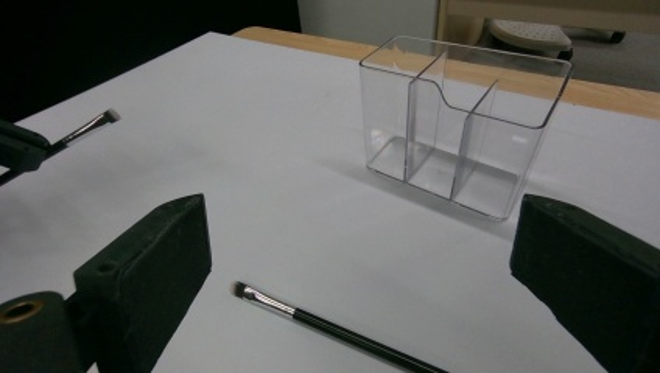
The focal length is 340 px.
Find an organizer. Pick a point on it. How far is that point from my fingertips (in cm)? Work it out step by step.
Where the fingertips would meet: pixel (355, 206), depth ≈ 11.2 cm
Organizer: pixel (427, 81), depth ≈ 21.8 cm
Ahead = object depth - fingertip depth = 21.8 - 11.2 = 10.6 cm
Right of the fingertips ≈ 5.4 cm
Down from the fingertips ≈ -7.4 cm
Total distance = sqrt(ahead^2 + right^2 + down^2) = sqrt(10.6^2 + 5.4^2 + (-7.4)^2) = 14.0 cm
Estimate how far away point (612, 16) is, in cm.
110.2
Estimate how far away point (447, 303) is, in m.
0.212
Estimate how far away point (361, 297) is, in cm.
22.2
